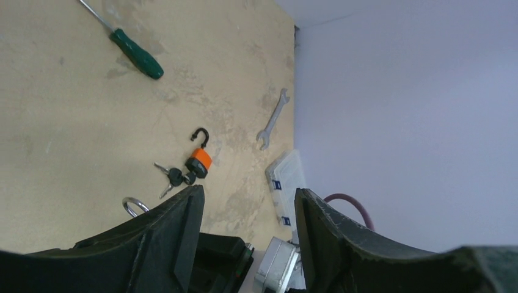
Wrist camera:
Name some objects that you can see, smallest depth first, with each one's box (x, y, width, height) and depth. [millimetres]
- green screwdriver: [79, 0, 85, 79], 389 mm
- orange and black padlock: [183, 128, 29, 57], 477 mm
- metal wrench: [257, 88, 33, 62], 693 mm

